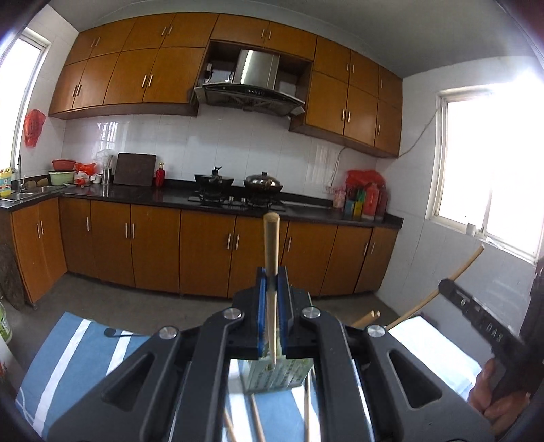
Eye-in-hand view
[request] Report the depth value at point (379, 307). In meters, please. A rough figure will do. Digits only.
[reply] 1.7
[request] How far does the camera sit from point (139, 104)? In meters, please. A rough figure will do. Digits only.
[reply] 1.2
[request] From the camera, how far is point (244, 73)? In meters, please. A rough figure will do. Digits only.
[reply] 1.3
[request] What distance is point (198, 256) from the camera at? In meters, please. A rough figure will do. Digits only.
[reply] 1.4
